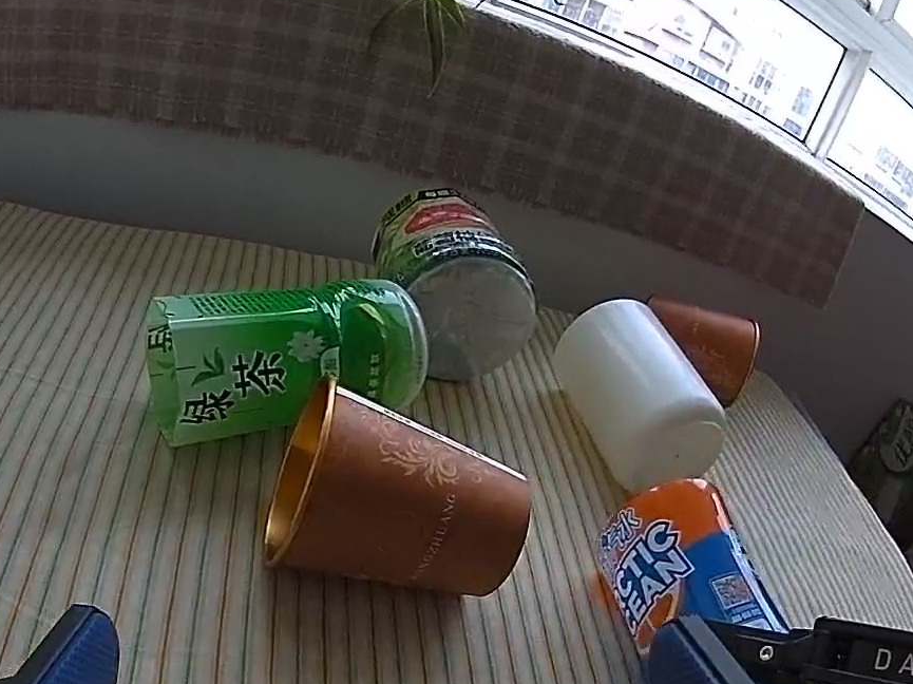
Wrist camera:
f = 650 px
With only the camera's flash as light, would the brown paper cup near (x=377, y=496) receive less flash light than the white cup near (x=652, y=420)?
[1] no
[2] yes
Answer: [1] no
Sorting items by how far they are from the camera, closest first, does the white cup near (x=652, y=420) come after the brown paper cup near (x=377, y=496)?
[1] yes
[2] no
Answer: [1] yes
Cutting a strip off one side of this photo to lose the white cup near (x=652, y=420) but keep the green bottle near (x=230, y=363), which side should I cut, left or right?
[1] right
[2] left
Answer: [1] right
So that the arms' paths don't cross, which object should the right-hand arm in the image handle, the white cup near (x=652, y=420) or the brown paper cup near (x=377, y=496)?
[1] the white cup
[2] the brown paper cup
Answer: [1] the white cup
